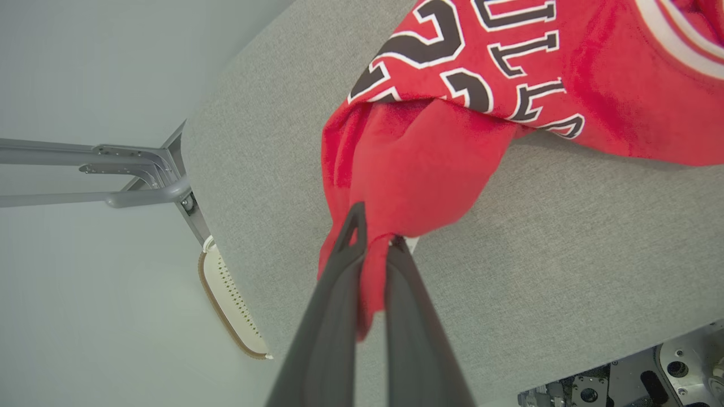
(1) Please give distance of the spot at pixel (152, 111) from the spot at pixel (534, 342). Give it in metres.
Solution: 0.807 metres
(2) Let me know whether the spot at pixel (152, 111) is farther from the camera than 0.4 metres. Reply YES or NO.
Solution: YES
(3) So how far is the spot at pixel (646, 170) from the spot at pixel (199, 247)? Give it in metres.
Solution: 0.816 metres
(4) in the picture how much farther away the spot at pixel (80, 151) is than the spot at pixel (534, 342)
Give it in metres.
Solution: 0.312 metres
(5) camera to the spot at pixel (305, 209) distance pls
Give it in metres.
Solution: 0.308 metres
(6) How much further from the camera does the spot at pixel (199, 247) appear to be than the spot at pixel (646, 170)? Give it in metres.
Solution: 0.486 metres
